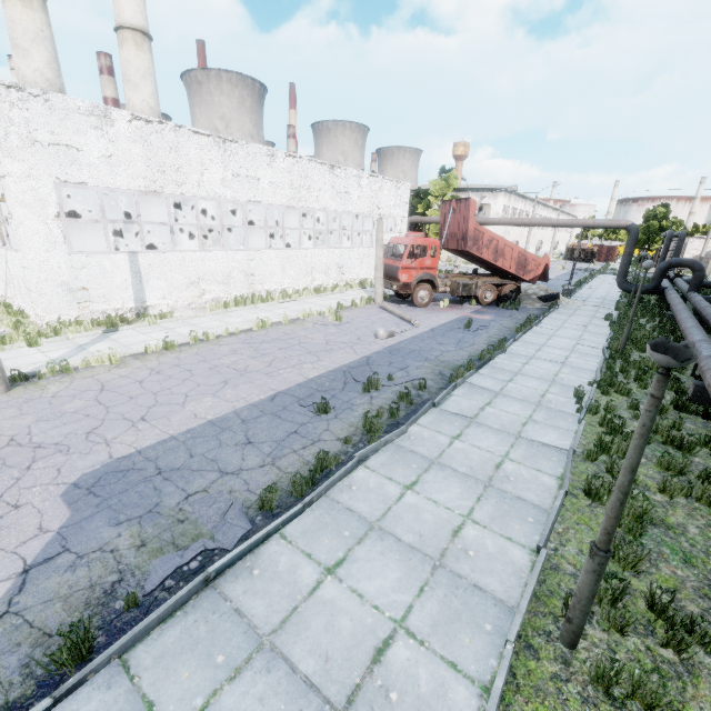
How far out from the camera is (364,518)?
532 centimetres

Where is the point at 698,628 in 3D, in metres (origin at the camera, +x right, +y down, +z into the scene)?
(3.86, 3.07, 4.00)

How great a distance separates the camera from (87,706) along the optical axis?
10.2ft

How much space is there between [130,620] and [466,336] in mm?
13776

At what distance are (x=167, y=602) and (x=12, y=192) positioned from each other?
48.1 ft

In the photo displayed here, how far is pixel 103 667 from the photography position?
11.1 feet

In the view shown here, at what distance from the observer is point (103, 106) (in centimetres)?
1315

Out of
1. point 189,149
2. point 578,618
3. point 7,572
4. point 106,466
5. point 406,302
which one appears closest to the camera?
point 578,618

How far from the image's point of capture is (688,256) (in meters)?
50.7

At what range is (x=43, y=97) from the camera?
11859 mm

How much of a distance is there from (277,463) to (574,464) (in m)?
5.63

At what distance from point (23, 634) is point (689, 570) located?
7.90 m

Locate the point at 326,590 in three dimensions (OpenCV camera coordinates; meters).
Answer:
(-0.35, 2.80, 4.23)

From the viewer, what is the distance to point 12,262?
14031 millimetres

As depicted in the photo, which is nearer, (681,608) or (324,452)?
(681,608)

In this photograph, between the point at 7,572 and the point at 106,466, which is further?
the point at 106,466

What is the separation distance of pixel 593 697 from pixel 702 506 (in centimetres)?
436

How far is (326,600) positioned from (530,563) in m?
2.72

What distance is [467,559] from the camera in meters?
4.72

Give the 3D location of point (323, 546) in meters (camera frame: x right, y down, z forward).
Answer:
(-0.43, 2.59, 4.83)

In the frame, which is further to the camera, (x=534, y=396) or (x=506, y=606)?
(x=534, y=396)

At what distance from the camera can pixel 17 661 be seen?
11.3 ft

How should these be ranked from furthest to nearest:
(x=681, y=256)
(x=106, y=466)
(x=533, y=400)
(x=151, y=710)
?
(x=681, y=256), (x=533, y=400), (x=106, y=466), (x=151, y=710)
